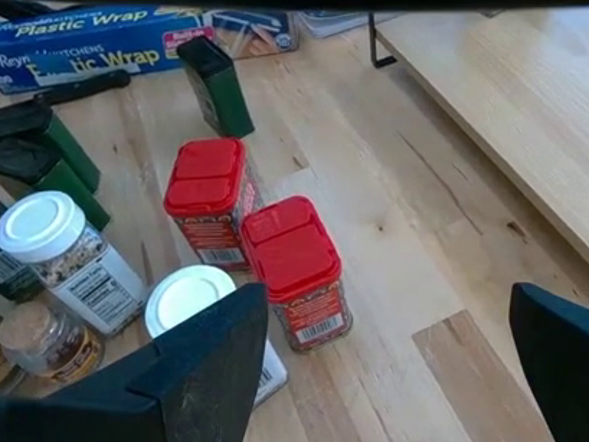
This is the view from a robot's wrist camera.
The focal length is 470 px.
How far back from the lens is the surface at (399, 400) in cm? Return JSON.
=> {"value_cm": 28.2}
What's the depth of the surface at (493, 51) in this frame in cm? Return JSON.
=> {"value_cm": 40.6}
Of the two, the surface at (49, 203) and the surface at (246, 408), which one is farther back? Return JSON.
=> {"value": "surface at (49, 203)"}
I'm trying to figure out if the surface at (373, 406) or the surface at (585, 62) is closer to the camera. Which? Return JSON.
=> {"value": "surface at (373, 406)"}
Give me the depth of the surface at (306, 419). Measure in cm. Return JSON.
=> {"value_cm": 28.7}
